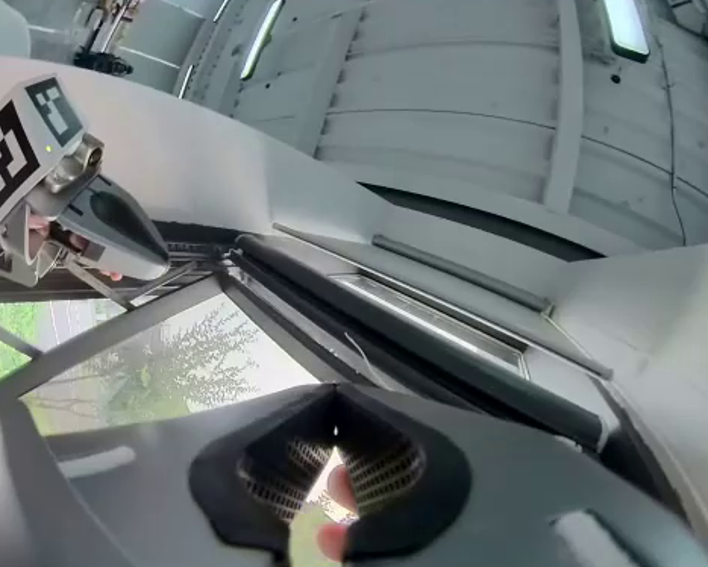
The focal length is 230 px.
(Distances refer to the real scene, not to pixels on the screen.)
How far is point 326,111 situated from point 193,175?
1.717 meters

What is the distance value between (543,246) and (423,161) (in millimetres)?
794

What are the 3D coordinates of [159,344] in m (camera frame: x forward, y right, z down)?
(0.333, -0.350, 0.117)

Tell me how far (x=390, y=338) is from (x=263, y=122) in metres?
2.765

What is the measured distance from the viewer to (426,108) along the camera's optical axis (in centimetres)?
118.9

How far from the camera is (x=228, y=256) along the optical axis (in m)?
0.450

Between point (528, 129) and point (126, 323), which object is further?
point (528, 129)

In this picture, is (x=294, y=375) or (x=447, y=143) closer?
(x=294, y=375)

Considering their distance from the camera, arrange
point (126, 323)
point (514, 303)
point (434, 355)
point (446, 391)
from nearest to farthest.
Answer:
point (446, 391)
point (434, 355)
point (126, 323)
point (514, 303)

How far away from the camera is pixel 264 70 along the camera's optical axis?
2085 millimetres

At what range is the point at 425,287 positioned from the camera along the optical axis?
383mm

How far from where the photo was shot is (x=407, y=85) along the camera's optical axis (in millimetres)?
1232

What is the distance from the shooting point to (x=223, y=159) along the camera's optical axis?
1.279 feet

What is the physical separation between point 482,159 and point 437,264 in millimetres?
703

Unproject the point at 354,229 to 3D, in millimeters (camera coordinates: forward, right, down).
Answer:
(878, 1, -209)

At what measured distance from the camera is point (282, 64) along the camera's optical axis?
1899 mm

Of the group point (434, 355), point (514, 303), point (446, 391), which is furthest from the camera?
point (514, 303)

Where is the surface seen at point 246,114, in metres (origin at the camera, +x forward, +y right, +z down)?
(2.282, -1.318, -2.118)

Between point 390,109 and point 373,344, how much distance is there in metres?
1.634

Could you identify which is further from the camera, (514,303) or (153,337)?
(514,303)

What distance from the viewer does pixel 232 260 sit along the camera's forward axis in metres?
0.443

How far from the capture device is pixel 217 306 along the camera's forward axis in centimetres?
43.2

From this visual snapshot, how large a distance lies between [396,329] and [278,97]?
274.1 centimetres
